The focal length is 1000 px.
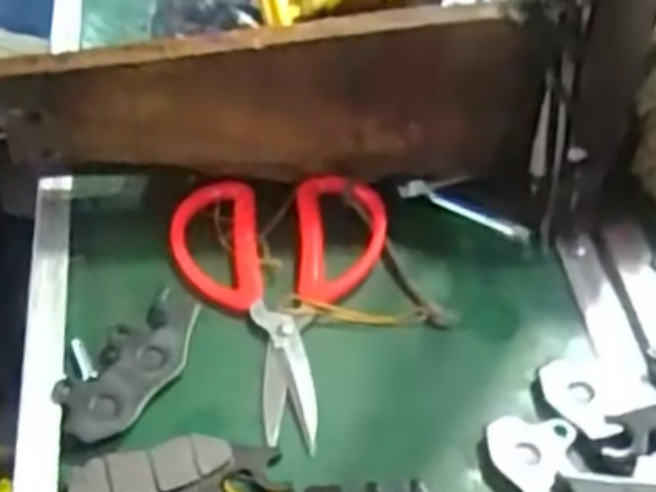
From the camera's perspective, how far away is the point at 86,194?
579mm

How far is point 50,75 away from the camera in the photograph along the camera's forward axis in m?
0.491

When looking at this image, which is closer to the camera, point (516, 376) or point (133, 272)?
point (516, 376)

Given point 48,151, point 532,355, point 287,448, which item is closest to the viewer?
point 287,448

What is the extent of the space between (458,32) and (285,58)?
81 millimetres

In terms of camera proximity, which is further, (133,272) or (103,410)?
(133,272)

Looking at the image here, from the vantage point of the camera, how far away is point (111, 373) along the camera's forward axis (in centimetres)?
45.9

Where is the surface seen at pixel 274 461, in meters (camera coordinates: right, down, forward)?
(-0.023, 0.094, 0.431)

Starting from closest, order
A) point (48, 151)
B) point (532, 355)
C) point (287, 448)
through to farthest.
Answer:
point (287, 448), point (532, 355), point (48, 151)

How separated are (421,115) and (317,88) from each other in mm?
56

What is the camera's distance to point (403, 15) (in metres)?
0.517

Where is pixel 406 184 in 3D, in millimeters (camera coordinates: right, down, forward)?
(40, -31, 553)

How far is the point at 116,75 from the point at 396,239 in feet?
0.555

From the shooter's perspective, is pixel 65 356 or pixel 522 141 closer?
pixel 65 356

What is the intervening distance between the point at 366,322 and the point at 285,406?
2.68 inches

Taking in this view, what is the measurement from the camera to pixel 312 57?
1.659 ft

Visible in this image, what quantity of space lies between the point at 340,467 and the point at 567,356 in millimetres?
127

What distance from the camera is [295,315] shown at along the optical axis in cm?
48.8

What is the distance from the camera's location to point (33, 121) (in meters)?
0.517

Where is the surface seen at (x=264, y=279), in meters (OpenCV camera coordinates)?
(-0.033, 0.017, 0.520)

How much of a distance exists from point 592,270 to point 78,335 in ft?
0.847

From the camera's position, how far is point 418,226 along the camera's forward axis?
0.548 metres

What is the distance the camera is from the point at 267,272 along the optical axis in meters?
0.522
